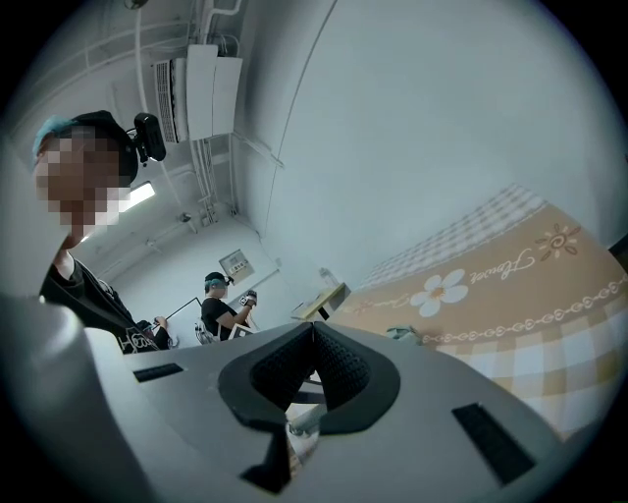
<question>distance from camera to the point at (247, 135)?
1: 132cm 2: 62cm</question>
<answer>1</answer>
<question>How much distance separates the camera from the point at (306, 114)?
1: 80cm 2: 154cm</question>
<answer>1</answer>
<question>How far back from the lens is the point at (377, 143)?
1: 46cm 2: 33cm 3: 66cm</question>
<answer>3</answer>
